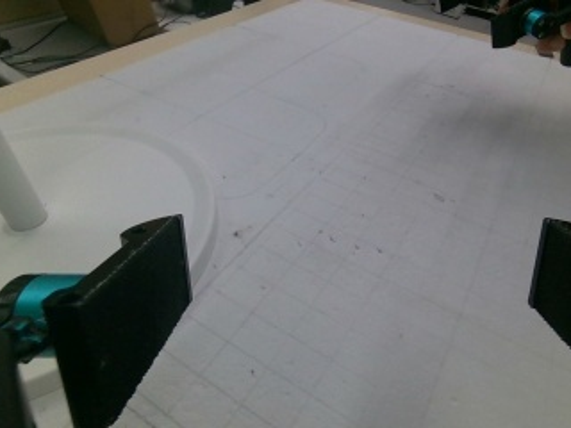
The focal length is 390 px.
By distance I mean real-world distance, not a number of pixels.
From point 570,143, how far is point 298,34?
0.348 m

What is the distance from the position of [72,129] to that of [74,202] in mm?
89

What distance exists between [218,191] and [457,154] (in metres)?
0.200

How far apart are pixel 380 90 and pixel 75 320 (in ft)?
1.288

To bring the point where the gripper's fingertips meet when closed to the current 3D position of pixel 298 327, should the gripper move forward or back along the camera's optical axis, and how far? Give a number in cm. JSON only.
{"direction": "forward", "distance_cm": 8.6}

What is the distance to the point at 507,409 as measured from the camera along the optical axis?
6.58 inches

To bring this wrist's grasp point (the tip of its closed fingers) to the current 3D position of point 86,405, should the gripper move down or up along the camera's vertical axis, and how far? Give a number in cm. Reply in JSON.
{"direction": "down", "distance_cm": 2.3}

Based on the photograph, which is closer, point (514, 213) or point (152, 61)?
point (514, 213)

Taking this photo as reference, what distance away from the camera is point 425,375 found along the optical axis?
7.04 inches

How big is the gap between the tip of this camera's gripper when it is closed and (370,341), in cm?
10.1

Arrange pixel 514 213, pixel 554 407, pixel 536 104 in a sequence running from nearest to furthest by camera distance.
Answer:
pixel 554 407 < pixel 514 213 < pixel 536 104

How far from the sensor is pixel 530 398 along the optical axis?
0.557 ft

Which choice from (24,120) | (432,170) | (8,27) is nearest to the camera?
(432,170)

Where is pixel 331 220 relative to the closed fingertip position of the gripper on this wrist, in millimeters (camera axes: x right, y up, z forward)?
(10, 3, 143)

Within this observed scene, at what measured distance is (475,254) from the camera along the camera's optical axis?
0.235m

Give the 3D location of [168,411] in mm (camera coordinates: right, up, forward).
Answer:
(-49, -84, 168)

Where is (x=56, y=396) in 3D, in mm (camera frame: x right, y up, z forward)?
(-97, -78, 173)

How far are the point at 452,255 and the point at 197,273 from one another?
15.3 centimetres

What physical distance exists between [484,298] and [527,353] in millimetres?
35

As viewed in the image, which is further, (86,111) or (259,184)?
(86,111)

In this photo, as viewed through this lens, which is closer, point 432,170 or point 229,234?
point 229,234

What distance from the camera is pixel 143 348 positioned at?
0.259 ft

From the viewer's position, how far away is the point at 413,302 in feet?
0.687

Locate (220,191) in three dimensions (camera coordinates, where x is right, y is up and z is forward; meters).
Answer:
(-0.044, 0.015, 0.274)

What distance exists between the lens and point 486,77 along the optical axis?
0.438m

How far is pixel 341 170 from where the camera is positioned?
29.6 centimetres

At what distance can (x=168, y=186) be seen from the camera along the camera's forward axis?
26.3cm
